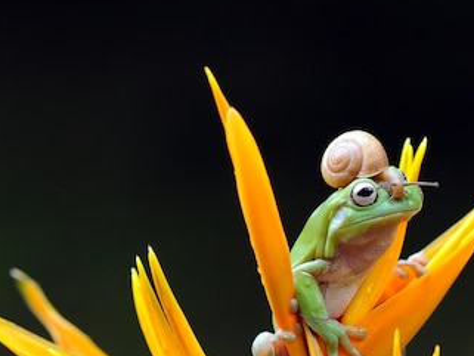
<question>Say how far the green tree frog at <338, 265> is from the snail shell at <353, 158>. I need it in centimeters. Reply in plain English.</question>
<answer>Straight-line distance, the green tree frog at <338, 265> to the snail shell at <353, 158>: 2.7 centimeters.</answer>
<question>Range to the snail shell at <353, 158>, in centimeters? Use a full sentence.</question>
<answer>By my estimate, the snail shell at <353, 158> is 39.2 centimeters from the camera.</answer>
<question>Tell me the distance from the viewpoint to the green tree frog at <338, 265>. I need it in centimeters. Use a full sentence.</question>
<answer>The estimated depth of the green tree frog at <338, 265> from the camera is 39.9 centimeters.</answer>
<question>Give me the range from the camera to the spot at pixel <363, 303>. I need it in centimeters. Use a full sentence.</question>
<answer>The estimated depth of the spot at pixel <363, 303> from the camera is 40.4 centimeters.</answer>
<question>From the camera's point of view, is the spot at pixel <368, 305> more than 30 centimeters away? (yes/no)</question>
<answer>Yes</answer>
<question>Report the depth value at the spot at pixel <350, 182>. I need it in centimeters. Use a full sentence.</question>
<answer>In camera coordinates, the spot at pixel <350, 182> has a depth of 39.6 centimeters.</answer>
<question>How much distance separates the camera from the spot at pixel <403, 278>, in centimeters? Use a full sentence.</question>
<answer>The camera sees the spot at pixel <403, 278> at a depth of 41.2 centimeters.</answer>
